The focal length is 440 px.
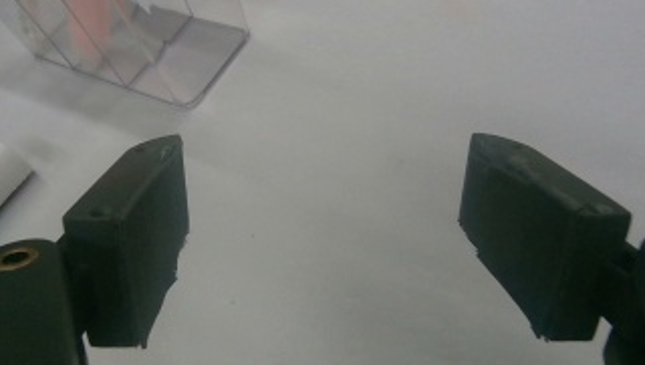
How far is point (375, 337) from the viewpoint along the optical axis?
144 mm

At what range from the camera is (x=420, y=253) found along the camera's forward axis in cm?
15.7

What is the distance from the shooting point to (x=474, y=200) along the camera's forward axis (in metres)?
0.10

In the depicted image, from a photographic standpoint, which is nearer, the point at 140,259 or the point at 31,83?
the point at 140,259

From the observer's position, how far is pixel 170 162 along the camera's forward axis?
0.287 feet

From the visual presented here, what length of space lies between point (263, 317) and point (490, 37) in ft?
0.53

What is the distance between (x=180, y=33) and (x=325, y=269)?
0.12 metres

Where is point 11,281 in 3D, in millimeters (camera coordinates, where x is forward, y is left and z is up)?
(59, 44, -14)

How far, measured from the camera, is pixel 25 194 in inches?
7.56

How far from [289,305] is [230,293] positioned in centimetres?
2.2

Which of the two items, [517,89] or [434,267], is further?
[517,89]

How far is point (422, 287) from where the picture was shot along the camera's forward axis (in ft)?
0.49

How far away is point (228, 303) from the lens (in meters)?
0.15

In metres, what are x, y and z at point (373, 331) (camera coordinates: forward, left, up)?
(0.145, -0.016, -0.048)

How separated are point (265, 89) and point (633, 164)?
0.495ft

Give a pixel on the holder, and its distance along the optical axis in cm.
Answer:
[117,17], 16.1 cm

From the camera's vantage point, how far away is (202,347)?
14.8 centimetres

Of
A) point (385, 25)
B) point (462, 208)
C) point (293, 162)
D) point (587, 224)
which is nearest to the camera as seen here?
point (587, 224)
